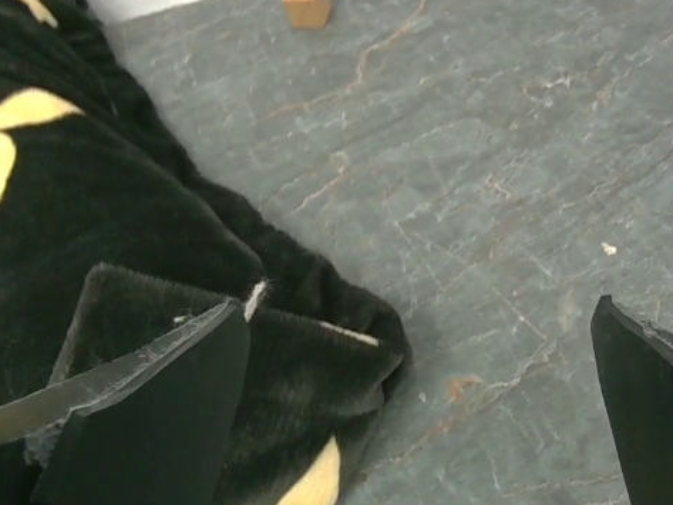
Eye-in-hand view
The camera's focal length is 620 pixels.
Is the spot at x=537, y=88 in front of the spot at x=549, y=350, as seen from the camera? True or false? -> false
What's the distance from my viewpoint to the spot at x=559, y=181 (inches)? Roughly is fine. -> Depth: 15 inches.
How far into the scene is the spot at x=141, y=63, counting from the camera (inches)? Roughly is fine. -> Estimated at 22 inches.
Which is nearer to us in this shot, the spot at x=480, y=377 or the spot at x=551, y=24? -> Should be the spot at x=480, y=377.
